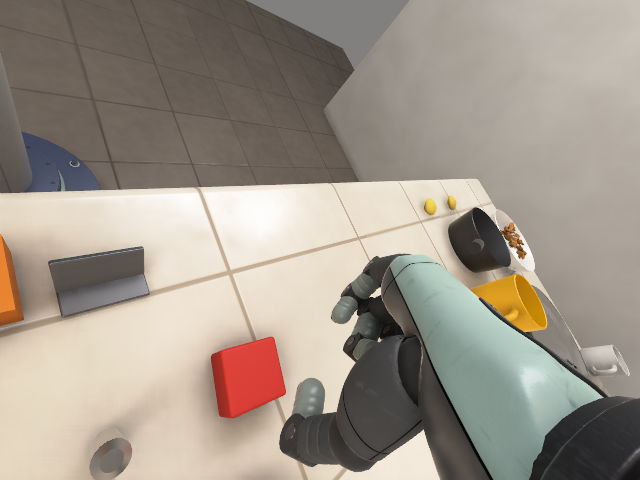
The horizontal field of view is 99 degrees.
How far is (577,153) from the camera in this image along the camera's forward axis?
119.2 centimetres

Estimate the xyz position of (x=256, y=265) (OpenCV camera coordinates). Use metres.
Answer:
(-0.071, 0.028, 0.303)

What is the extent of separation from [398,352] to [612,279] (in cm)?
165.8

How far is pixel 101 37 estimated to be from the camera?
1.24 m

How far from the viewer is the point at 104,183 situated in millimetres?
991

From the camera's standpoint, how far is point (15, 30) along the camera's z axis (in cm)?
103.4

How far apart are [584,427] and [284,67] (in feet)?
8.13

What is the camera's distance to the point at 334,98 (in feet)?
6.78

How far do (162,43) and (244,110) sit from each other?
510 millimetres

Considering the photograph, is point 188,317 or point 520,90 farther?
point 520,90

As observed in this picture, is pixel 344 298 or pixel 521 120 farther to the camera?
pixel 521 120

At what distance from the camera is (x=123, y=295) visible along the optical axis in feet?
0.71

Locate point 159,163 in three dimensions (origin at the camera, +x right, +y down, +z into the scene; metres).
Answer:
(-0.681, -0.324, 1.151)

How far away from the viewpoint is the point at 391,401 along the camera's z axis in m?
0.09

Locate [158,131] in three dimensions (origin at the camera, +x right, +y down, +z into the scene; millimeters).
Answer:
(-722, -485, 1213)

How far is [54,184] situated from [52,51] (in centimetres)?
73.1

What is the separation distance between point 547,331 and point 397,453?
69.0cm

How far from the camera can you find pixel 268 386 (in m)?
0.23

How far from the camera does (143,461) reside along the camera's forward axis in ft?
0.61

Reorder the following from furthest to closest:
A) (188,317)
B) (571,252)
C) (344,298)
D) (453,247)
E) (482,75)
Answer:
(482,75), (571,252), (453,247), (188,317), (344,298)

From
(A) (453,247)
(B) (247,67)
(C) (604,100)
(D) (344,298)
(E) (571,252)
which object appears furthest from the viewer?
(B) (247,67)

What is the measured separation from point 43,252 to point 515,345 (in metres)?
0.29

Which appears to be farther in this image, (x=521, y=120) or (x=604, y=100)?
(x=521, y=120)
